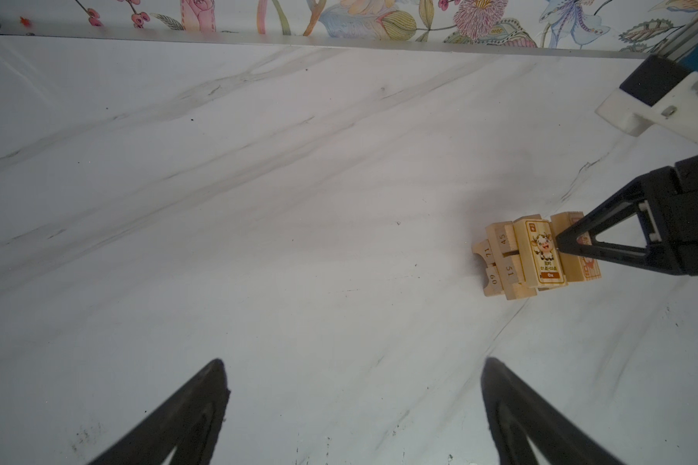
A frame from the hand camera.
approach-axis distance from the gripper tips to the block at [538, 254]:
14 cm
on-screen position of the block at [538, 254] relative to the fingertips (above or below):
above
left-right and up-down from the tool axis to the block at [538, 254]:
right: 17 cm, down: 4 cm
